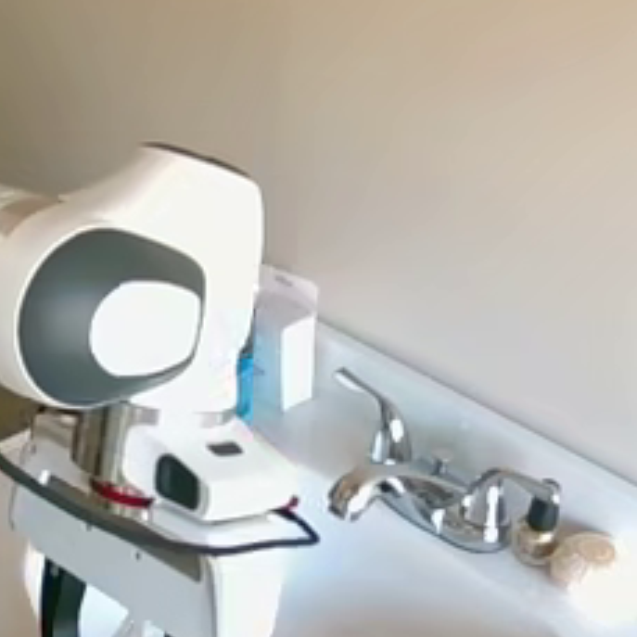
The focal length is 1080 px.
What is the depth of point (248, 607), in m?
0.567
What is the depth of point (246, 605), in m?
0.565
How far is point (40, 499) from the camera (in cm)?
66.2
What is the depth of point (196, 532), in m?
0.559
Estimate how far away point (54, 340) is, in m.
0.473
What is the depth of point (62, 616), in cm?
66.8
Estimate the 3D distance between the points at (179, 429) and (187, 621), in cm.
10.3
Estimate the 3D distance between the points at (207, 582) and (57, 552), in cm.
13.1
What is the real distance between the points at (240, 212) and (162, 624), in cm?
22.6
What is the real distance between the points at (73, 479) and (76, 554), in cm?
4.4
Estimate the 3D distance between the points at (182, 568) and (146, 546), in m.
0.032
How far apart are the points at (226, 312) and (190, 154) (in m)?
0.082
